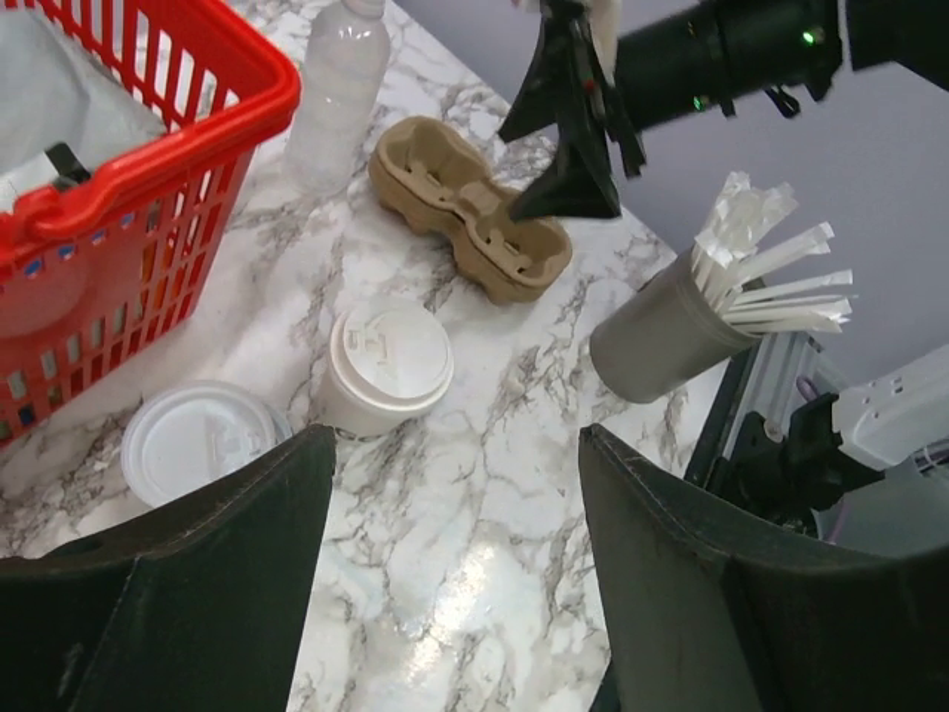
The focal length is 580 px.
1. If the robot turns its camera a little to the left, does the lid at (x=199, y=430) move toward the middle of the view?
Yes.
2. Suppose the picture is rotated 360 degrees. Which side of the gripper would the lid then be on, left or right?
Left.
